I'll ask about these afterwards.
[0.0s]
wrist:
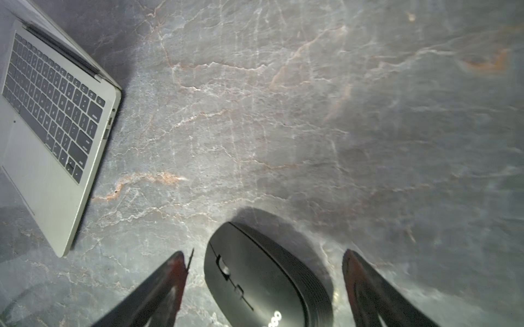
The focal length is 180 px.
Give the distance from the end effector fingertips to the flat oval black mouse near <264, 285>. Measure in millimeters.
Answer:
28 mm
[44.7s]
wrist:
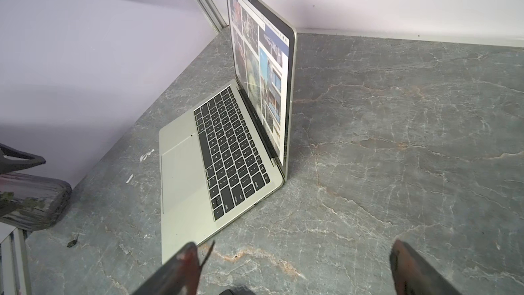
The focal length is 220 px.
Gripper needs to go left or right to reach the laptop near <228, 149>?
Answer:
left
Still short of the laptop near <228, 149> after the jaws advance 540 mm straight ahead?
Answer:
nope
